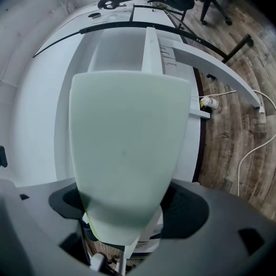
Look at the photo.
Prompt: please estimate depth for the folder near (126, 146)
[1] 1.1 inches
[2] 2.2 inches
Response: 2

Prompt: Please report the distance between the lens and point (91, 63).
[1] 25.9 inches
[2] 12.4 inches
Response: 1

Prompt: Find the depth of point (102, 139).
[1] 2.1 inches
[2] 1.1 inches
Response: 1

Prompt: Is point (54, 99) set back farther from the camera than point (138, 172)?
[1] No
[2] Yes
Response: 2

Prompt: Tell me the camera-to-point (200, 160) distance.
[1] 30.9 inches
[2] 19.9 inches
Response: 1

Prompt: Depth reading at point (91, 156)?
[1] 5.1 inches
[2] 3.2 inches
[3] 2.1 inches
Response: 3

